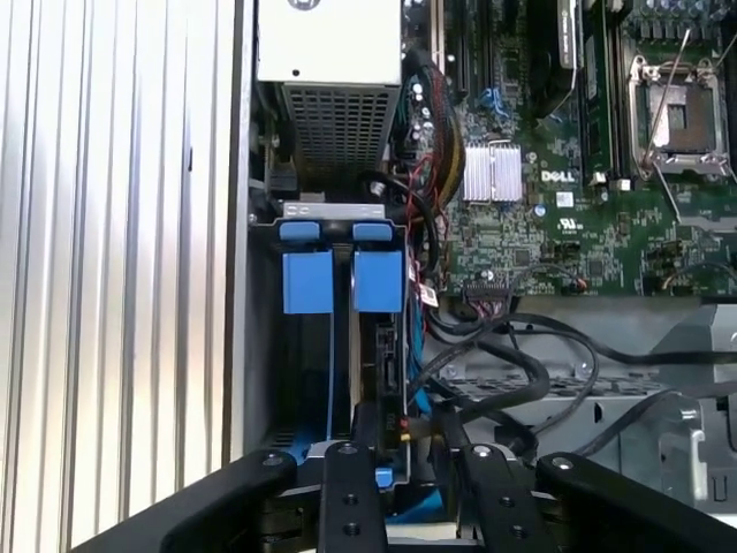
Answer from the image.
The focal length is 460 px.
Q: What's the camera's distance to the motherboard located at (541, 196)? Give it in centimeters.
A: 35.3 centimeters
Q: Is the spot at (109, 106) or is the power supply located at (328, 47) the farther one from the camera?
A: The spot at (109, 106)
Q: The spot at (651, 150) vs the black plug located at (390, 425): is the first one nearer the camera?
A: No
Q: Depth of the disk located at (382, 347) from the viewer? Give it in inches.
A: 7.9 inches
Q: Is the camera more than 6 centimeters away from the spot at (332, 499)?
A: Yes
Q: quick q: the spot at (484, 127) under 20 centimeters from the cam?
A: No
